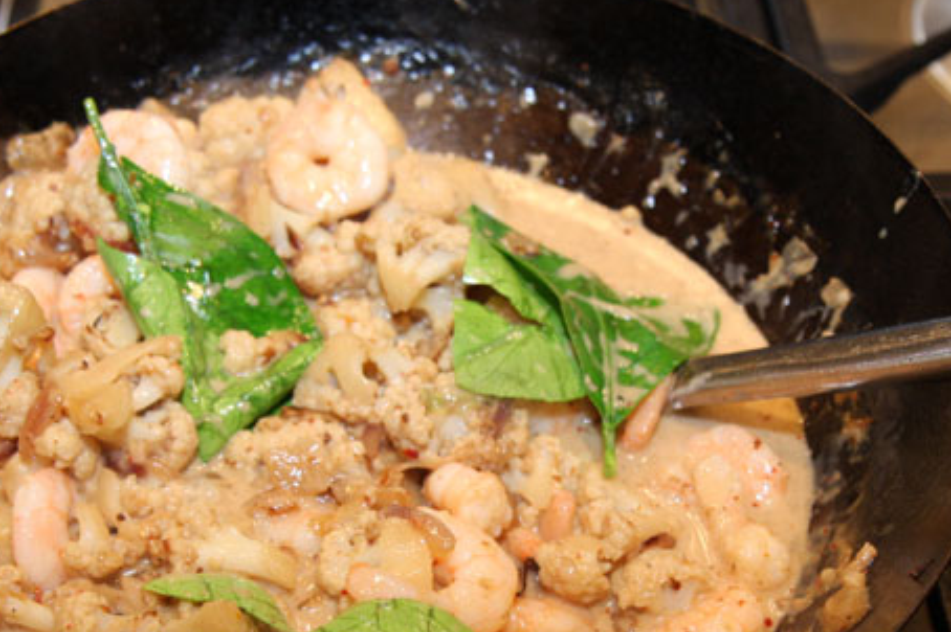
- depth to the cooked seafood dish: 40.4 cm
- the prawn located at column 457, row 576 distance from viewpoint: 36.5 cm
